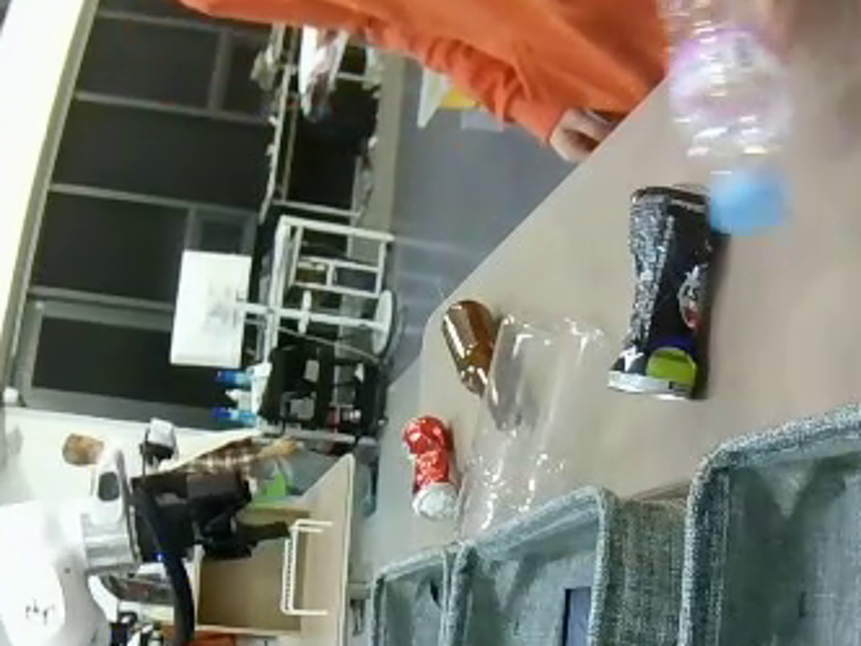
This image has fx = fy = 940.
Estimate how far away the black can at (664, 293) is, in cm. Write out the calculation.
Physical size ≈ 12.7 cm
Edge pixels: (652, 395), (678, 187)
Size in pixels = √((678 − 652)² + (395 − 187)²) = 210 px
Distance = focal length × physical size / size in pixels = 940 × 12.7 / 210 = 56.8 cm
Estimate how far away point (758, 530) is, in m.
0.415
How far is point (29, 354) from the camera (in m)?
5.336
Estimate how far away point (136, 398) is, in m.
5.469
